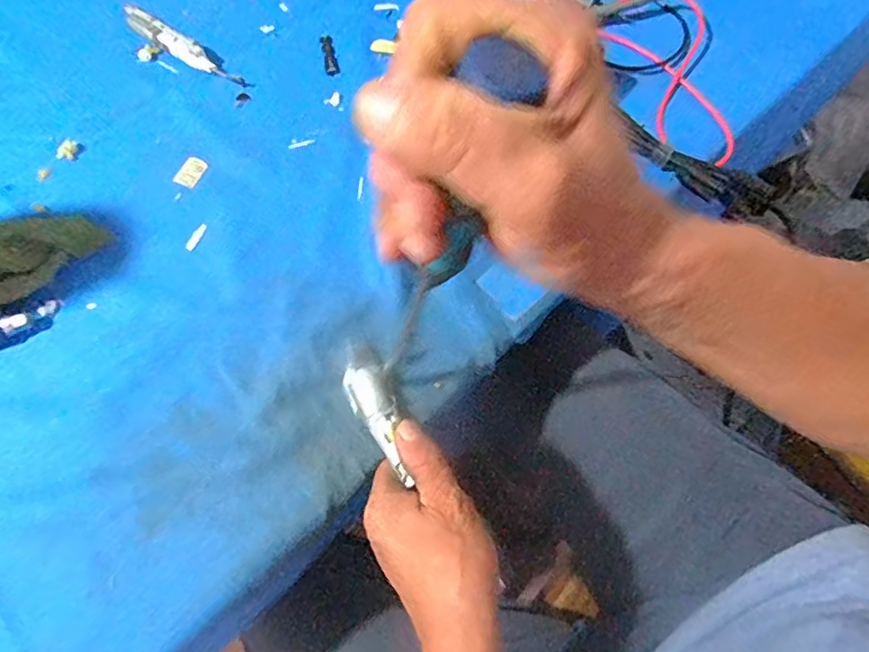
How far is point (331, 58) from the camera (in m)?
0.482
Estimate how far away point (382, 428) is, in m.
0.344
